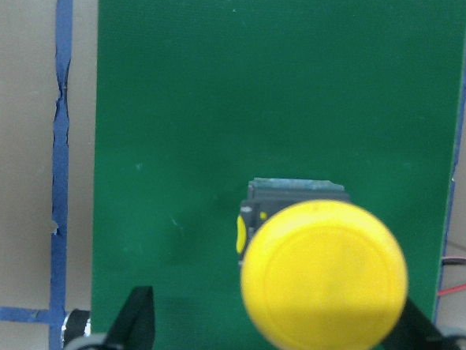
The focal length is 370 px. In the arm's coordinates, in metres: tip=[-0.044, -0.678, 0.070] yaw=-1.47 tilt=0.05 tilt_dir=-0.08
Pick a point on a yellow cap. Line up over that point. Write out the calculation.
Yellow cap: at (323, 279)
Where the gripper would land: (261, 292)
Error right in the picture ≈ 0.014 m
Error up in the picture ≈ 0.026 m
Picture right, in the arm's axes = (cos(yaw), sin(yaw)) = (cos(-1.47), sin(-1.47)) = (0.101, -0.995)
Picture up, in the arm's axes = (-sin(yaw), cos(yaw)) = (0.995, 0.101)
Move = error right × picture right + error up × picture up = 0.014 × (0.101, -0.995) + 0.026 × (0.995, 0.101) = (0.027, -0.011) m
New position = tip + move = (-0.044, -0.678) + (0.027, -0.011) = (-0.017, -0.689) m
Length of the move = √(0.027² + (-0.011)²) = 0.029 m
Lined up before moving (within 0.02 m)? 0.029 ≥ 0.02, so no
